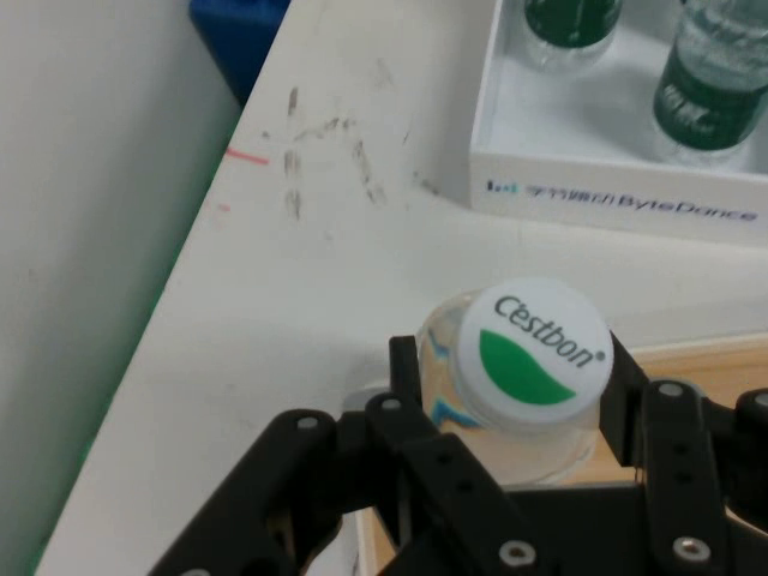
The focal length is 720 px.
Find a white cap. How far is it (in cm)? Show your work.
Position in the image: (534, 347)
Edges: (453, 355), (612, 347)
Span in the image = √((612 - 453)² + (355 - 347)²) = 159 px
True span ≈ 3.6 cm
Depth = focal length × true span / span in the image = 720 × 3.6 / 159 = 16.3 cm
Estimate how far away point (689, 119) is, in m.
0.410
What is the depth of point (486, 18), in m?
0.527
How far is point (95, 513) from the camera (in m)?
0.440
